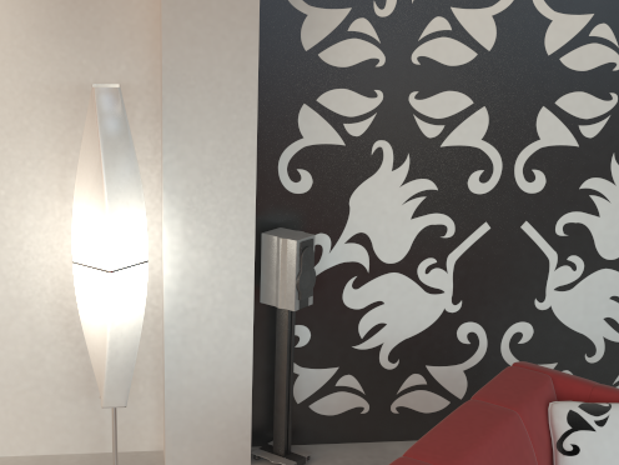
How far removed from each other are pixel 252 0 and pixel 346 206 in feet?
3.43

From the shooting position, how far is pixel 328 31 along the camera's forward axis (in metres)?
4.90

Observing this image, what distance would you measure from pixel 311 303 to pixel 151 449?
42.7 inches

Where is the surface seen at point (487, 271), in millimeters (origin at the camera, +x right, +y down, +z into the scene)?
(851, 190, 5316)

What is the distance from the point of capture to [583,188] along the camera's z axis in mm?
5285

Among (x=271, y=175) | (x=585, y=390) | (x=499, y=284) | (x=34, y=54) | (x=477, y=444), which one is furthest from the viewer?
(x=499, y=284)

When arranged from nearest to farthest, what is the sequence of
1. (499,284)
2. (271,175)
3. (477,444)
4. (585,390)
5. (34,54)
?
(477,444), (585,390), (34,54), (271,175), (499,284)

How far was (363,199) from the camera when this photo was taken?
512 cm

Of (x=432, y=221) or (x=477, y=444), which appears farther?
(x=432, y=221)

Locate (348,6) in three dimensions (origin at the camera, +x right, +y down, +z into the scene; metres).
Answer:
(0.17, -0.97, 4.89)

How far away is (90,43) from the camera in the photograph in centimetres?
474

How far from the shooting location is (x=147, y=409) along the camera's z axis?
17.1ft

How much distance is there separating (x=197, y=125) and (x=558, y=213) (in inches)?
70.5

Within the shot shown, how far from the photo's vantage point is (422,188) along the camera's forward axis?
515 cm

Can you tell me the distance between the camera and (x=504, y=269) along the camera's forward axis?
5.33 m

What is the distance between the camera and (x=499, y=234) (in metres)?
5.28

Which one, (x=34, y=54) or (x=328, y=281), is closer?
(x=34, y=54)

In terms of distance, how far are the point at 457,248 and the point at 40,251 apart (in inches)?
75.9

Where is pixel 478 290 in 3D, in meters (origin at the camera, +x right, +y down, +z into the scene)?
(0.81, 0.28, 5.33)

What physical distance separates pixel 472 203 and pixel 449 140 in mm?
320

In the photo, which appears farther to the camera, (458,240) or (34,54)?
(458,240)

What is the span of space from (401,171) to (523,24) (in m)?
0.84

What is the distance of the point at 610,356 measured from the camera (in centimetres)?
554
